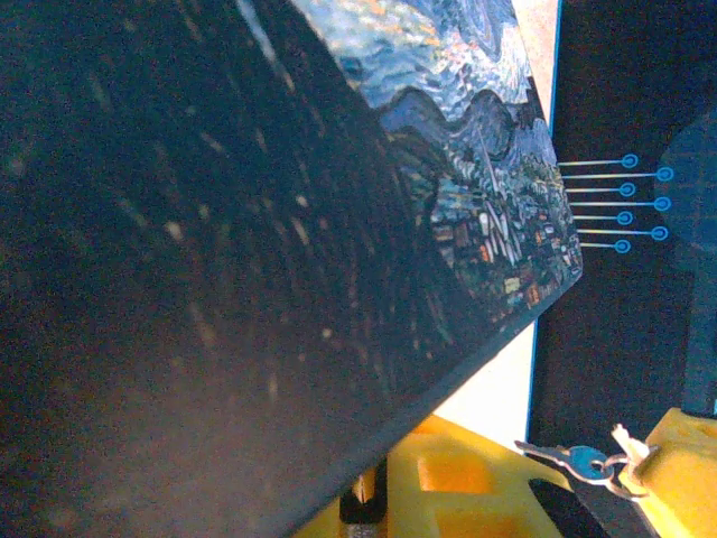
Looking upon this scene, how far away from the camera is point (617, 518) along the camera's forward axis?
0.57 meters

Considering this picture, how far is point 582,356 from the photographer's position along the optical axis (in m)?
0.60

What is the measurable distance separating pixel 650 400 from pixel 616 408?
4.1cm

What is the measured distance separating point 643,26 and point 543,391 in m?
0.50

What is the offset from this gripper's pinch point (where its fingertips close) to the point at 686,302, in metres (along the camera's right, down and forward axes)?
(0.401, 0.007, 0.437)

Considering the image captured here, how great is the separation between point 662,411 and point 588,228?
0.25m

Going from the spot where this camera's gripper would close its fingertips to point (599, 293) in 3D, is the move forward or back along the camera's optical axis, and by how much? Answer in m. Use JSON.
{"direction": "forward", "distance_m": 0.490}

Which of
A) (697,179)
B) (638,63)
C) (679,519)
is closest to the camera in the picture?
(679,519)

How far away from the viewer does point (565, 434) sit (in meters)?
0.61

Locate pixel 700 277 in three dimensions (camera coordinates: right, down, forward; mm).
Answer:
(414, 11, 522)

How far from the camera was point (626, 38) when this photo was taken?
564 millimetres

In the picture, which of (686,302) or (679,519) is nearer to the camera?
(679,519)

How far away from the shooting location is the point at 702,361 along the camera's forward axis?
0.52m

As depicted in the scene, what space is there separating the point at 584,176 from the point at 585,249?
100 millimetres

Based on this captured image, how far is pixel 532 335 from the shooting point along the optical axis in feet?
1.88

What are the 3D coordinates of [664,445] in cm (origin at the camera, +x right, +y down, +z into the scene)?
(9.3, 5.4, 13.1)

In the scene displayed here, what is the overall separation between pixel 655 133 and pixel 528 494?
636 millimetres

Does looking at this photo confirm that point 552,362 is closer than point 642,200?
No

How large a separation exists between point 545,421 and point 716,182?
376mm

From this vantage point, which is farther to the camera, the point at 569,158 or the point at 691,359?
the point at 569,158

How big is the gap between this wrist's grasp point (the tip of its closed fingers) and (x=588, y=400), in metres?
0.61

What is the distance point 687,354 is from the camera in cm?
52.9

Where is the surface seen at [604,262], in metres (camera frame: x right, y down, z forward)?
(0.330, -0.007, 0.580)

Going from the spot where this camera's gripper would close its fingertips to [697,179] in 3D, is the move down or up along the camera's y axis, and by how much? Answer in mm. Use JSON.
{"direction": "up", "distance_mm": 141}

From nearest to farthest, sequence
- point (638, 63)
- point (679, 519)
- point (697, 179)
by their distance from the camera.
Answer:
point (679, 519)
point (697, 179)
point (638, 63)

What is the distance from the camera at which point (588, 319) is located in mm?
591

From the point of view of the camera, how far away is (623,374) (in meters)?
0.57
